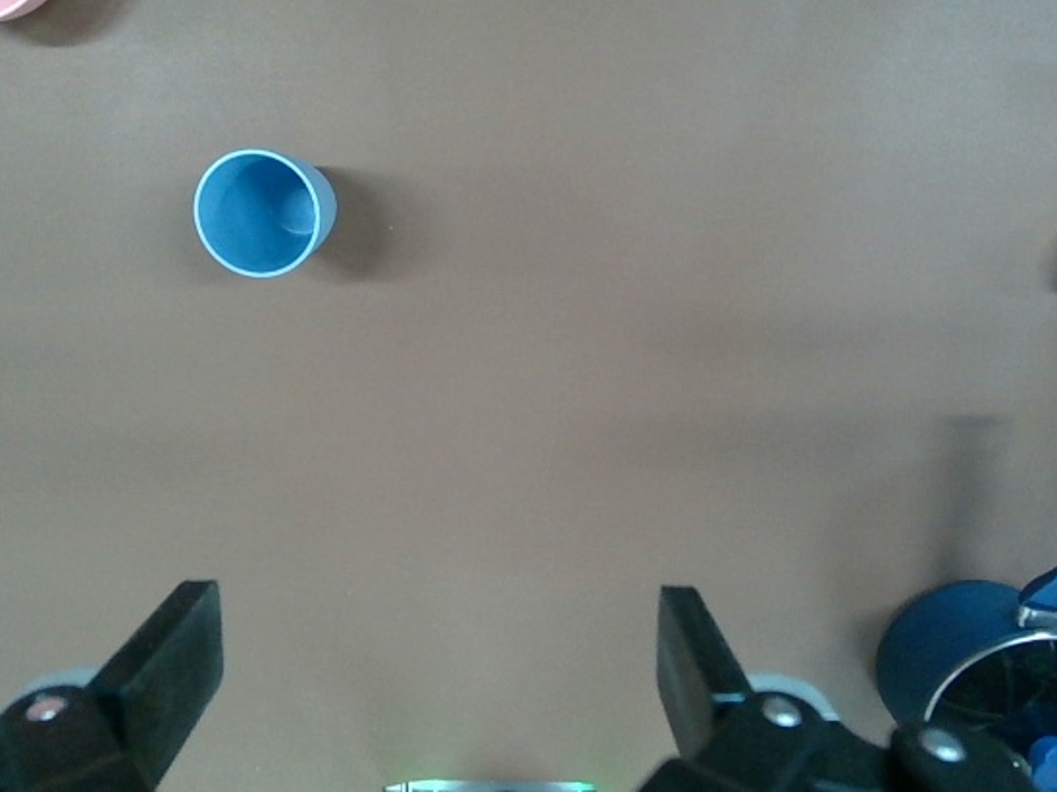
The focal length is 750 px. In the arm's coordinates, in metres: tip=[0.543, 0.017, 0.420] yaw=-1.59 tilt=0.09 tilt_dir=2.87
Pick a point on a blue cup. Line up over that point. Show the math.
Blue cup: pixel (266, 205)
Where the gripper would land: (487, 299)
Error right in the image ≈ -0.162 m
Error up in the image ≈ 0.076 m
Image right, in the arm's axes = (cos(yaw), sin(yaw)) = (cos(-1.59), sin(-1.59)) = (-0.019, -1.000)
Image up, in the arm's axes = (-sin(yaw), cos(yaw)) = (1.000, -0.019)
Move = error right · image right + error up · image up = -0.162 · (-0.019, -1.000) + 0.076 · (1.000, -0.019) = (0.079, 0.161) m
Target = tip + move = (0.543, 0.017) + (0.079, 0.161) = (0.622, 0.178) m
Length of the move = √(0.079² + 0.161²) = 0.179 m
Lined up before moving (within 0.02 m)? 0.179 ≥ 0.02, so no
